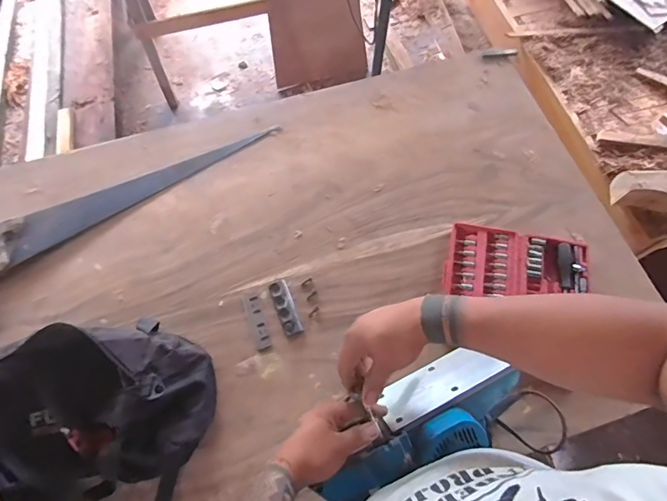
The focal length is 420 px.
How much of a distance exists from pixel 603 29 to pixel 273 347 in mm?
1659

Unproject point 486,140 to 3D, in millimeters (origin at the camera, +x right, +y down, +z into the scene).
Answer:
(335, -241, 925)

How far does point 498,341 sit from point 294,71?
1.827 m

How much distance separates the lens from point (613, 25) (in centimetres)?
152.3

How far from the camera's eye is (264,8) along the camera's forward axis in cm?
173.9

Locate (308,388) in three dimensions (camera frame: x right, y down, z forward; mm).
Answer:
(-44, 239, 728)

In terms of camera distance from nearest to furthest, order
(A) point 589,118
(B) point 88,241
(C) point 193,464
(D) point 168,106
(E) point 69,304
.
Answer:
(C) point 193,464 < (E) point 69,304 < (B) point 88,241 < (A) point 589,118 < (D) point 168,106

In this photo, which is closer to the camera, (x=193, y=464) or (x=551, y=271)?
(x=193, y=464)

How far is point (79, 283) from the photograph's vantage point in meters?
0.798

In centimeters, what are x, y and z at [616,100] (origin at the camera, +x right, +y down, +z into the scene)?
(95.6, -50.5, 142.1)

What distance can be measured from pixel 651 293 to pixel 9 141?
2.326 metres

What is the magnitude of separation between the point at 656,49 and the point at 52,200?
1959 millimetres

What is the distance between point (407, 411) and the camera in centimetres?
59.8

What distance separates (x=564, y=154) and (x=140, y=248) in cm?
92.1

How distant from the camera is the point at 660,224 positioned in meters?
1.242

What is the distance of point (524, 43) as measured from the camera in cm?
151.8

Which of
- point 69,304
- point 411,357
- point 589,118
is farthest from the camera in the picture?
point 589,118

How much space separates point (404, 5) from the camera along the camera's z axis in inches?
88.61

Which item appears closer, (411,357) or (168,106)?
(411,357)

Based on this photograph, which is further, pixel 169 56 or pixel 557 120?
pixel 169 56

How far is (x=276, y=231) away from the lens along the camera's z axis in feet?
2.788

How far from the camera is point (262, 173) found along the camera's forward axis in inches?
35.14

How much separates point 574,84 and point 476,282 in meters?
1.064
